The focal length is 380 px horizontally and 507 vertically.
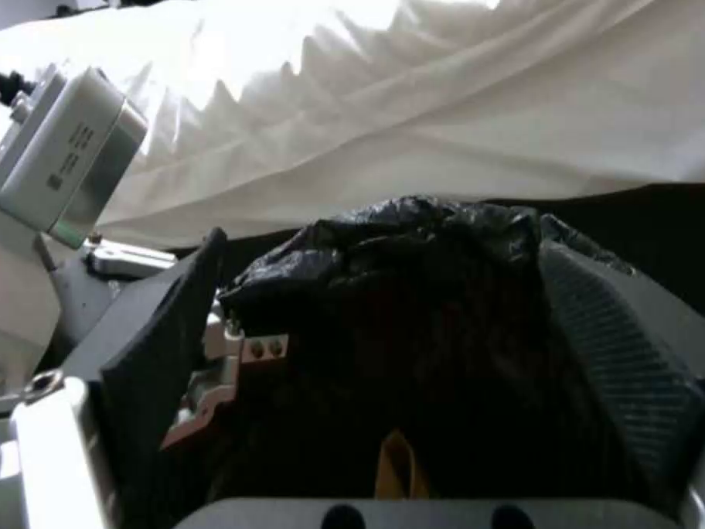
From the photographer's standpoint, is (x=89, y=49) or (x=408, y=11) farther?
(x=89, y=49)

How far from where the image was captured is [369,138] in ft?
1.238

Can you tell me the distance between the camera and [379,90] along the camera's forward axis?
1.170ft

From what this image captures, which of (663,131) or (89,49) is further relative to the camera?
(89,49)

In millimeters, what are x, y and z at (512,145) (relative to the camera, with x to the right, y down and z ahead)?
(153, -86, 356)

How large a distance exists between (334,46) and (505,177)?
0.192m

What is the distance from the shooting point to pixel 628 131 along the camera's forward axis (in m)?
0.334

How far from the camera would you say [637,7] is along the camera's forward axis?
0.309m

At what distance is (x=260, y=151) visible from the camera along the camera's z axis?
382 mm

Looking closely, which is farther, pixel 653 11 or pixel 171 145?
pixel 171 145

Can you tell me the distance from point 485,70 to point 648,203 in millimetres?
198

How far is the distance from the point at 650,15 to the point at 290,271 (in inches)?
13.94

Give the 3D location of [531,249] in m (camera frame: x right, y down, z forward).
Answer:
(0.075, -0.005, 0.157)

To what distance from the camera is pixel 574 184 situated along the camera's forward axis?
1.178 feet

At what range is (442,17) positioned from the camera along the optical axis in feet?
1.062

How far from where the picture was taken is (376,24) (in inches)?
13.27

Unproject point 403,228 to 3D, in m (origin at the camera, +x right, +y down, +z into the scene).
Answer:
(0.023, -0.012, 0.168)

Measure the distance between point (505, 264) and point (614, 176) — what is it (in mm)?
270

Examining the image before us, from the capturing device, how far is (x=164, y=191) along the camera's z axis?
0.413 meters

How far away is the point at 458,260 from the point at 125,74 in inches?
16.42

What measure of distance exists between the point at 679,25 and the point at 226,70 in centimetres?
40.6
